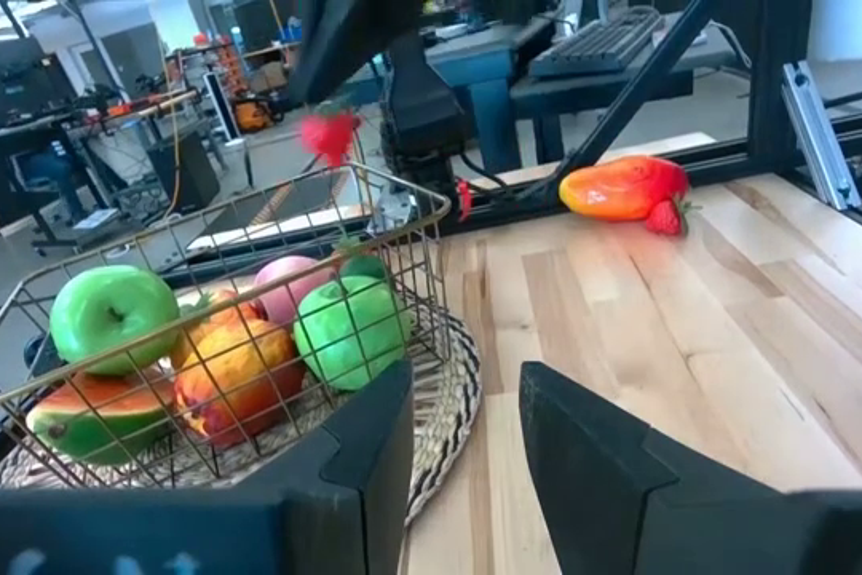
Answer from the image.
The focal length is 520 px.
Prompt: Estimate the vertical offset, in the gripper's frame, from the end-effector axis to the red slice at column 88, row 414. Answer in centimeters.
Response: 11.4 down

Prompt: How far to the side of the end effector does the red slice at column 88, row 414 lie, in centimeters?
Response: 20.6 left

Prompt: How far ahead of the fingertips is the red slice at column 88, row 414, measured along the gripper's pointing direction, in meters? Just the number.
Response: 0.161

